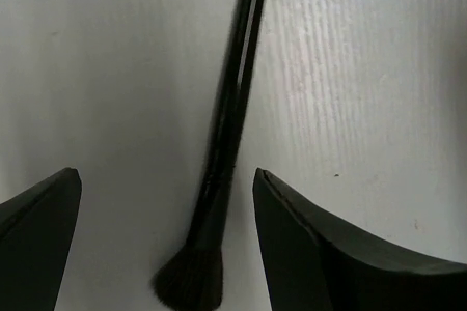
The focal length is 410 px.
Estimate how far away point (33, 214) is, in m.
0.105
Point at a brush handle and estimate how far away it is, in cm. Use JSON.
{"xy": [207, 230], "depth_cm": 20.6}
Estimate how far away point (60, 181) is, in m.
0.128
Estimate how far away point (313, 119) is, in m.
0.196
